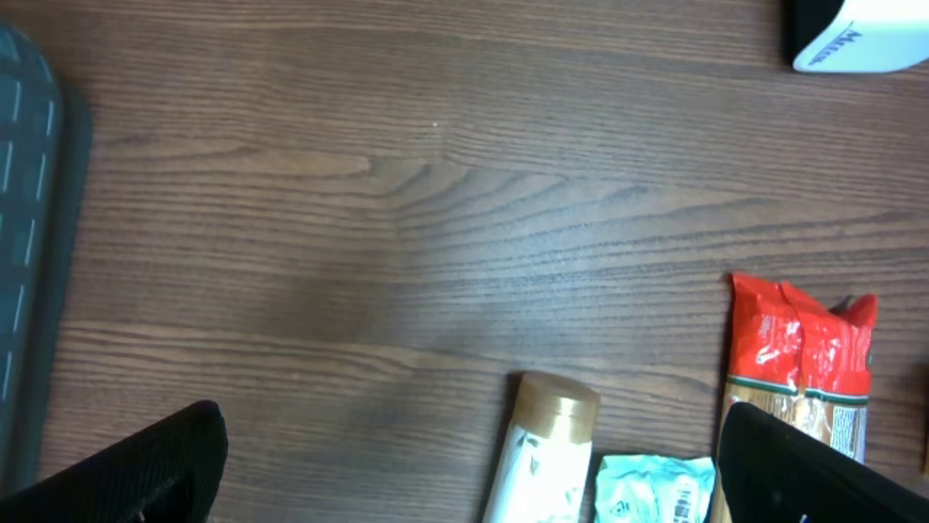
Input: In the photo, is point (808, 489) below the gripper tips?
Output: yes
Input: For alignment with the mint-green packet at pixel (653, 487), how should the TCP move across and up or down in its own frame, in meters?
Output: right by 0.114 m / down by 0.174 m
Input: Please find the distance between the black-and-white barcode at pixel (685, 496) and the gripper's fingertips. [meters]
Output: 0.256 m
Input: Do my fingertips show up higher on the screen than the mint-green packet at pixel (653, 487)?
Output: yes
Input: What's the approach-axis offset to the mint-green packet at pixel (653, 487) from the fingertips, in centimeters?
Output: 12.4 cm
